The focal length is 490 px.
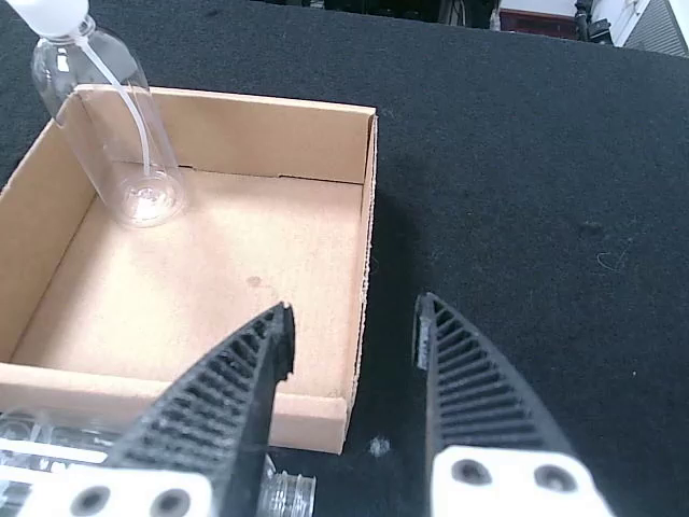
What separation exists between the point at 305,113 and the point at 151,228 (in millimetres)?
95

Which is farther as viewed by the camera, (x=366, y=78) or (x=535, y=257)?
(x=366, y=78)

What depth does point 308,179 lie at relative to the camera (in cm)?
26.0

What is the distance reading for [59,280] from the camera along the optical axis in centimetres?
22.4

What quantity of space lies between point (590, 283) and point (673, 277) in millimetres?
41

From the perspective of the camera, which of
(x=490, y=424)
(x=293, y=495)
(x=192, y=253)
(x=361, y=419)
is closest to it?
(x=490, y=424)

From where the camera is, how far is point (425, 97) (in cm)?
30.4

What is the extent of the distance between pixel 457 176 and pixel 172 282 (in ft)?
0.515

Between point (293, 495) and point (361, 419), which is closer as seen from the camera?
point (293, 495)

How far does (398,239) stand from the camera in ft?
0.792

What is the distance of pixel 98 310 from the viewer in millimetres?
216

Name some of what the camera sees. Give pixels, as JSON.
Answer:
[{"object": "box", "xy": [367, 194]}]

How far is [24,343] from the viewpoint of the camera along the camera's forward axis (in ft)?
0.677

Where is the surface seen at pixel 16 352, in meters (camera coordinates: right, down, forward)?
(-0.134, 0.041, 0.204)

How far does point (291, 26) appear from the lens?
34.8 centimetres

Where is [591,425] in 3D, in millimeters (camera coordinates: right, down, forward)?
(98, 67, 191)

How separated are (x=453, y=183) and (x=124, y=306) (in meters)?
0.175

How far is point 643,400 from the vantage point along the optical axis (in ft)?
0.645
